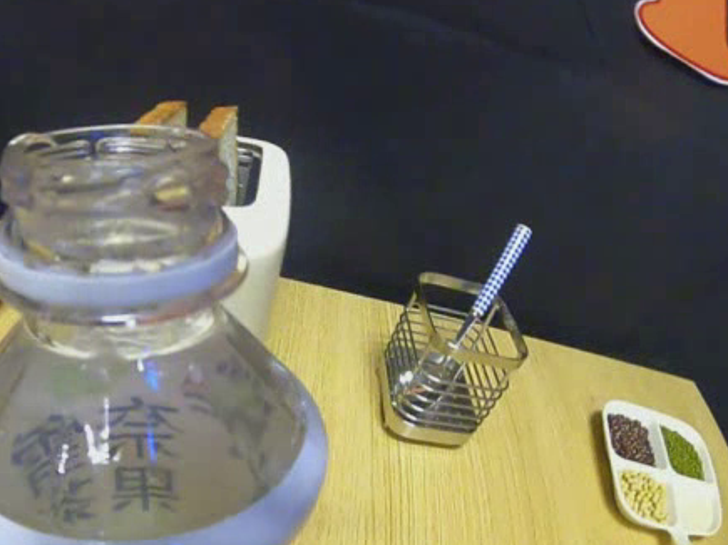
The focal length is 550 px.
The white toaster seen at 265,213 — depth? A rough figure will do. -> It's 10 in away.
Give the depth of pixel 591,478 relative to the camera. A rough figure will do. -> Close to 15 in.
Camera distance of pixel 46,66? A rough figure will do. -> Estimated at 17 in.
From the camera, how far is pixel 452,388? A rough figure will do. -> Looks like 14 in.
